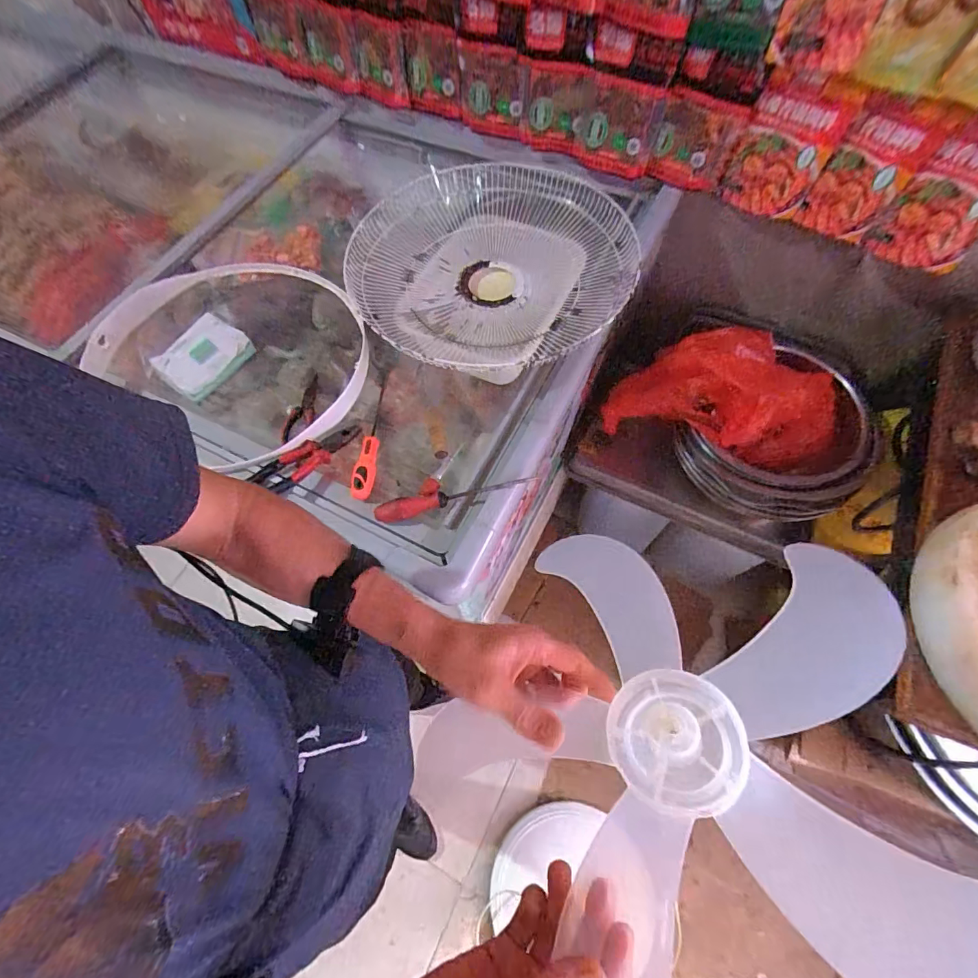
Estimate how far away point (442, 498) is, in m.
0.68
